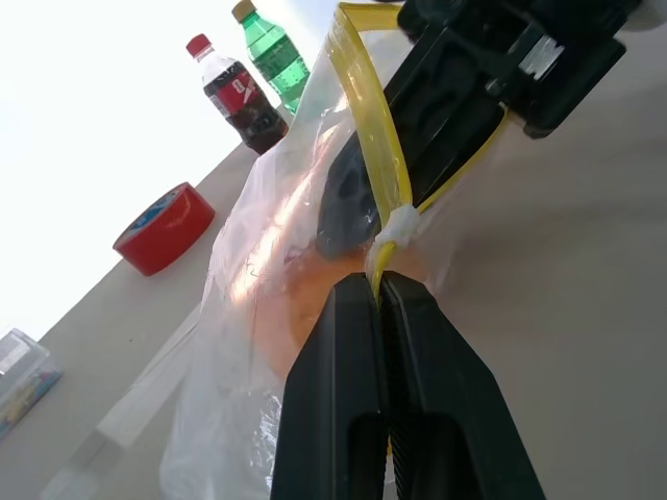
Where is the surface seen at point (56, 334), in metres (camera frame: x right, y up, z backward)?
(-0.397, -0.121, -0.587)

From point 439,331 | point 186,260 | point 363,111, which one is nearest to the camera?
point 439,331

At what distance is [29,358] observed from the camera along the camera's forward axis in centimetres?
38.6

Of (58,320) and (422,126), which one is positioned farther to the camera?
(58,320)

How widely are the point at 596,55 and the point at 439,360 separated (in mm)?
101

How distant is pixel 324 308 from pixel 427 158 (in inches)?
2.72

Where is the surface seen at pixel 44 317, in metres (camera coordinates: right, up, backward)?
(-0.484, -0.111, -0.685)

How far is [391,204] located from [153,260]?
0.428m

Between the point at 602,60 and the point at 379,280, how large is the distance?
90 millimetres

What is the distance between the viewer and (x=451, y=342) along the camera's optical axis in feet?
0.227

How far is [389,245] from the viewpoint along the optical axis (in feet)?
0.315

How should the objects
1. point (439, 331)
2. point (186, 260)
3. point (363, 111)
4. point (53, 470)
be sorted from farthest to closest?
1. point (186, 260)
2. point (53, 470)
3. point (363, 111)
4. point (439, 331)

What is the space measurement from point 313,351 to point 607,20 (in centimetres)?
11.8

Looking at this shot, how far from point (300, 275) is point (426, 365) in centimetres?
7.9

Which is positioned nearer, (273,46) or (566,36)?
(566,36)

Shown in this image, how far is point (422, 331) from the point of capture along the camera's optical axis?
0.231ft

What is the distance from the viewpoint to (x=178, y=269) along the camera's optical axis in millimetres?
475

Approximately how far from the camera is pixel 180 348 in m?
0.319

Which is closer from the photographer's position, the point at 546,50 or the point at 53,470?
the point at 546,50

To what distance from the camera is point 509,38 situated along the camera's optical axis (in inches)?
4.43

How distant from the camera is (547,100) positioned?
0.117 metres

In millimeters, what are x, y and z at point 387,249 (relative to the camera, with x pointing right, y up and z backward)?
(13, 1, -95)

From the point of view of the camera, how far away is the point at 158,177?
78.5cm
